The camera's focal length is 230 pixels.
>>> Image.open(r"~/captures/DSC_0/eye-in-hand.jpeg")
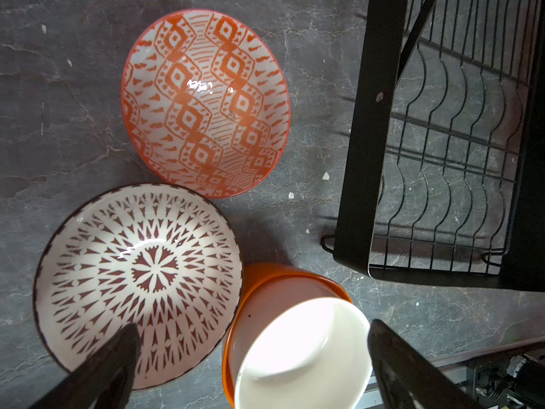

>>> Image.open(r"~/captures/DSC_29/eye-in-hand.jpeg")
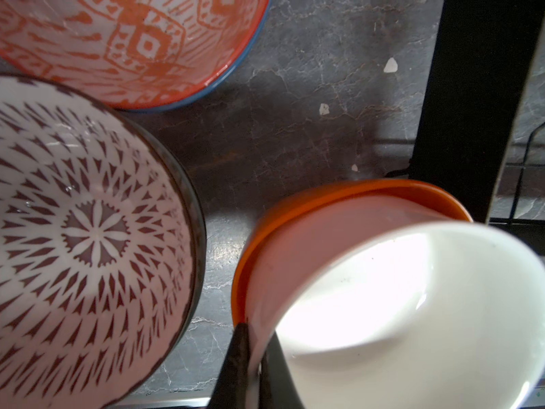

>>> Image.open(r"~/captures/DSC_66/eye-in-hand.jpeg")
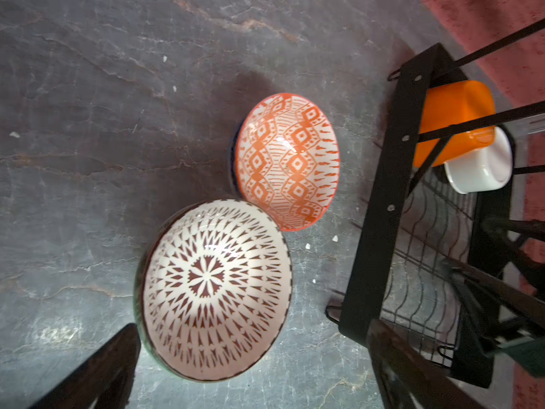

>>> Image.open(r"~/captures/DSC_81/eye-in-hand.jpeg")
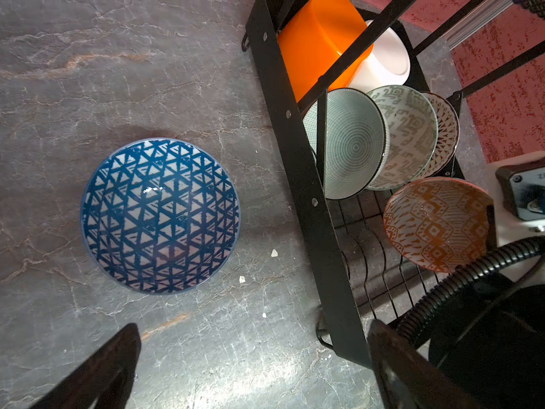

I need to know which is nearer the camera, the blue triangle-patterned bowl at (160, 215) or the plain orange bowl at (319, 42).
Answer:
the blue triangle-patterned bowl
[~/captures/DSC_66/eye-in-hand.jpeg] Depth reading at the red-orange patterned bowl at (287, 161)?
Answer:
26.3cm
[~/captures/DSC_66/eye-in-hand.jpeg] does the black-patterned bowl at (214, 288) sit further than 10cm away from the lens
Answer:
yes
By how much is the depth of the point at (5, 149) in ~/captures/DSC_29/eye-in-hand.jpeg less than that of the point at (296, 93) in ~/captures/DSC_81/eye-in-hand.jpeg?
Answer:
20.2cm
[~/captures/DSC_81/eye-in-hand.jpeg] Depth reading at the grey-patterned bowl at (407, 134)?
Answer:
31.6cm
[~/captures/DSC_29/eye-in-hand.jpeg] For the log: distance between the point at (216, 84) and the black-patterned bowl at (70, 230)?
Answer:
10.2cm
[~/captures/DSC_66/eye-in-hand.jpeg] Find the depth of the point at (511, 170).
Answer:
44.9cm
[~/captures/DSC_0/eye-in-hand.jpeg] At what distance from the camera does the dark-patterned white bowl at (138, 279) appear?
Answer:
16.7cm
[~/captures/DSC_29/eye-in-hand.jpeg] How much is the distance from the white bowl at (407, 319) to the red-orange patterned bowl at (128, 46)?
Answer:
19.5cm
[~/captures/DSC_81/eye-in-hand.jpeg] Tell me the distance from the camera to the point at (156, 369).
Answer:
19.3cm
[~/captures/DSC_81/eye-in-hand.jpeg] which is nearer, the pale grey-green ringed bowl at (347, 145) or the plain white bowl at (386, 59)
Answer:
the pale grey-green ringed bowl
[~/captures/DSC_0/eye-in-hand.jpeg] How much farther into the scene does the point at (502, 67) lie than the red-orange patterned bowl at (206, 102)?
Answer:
15.7cm
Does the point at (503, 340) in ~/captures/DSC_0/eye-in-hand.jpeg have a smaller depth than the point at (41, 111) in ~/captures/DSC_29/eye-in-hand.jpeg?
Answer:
no
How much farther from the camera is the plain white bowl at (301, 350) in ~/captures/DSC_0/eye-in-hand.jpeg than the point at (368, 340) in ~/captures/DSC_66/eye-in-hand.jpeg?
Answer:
9.6cm
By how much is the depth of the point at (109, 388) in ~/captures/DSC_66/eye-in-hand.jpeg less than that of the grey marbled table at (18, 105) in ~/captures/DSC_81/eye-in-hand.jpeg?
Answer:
11.1cm
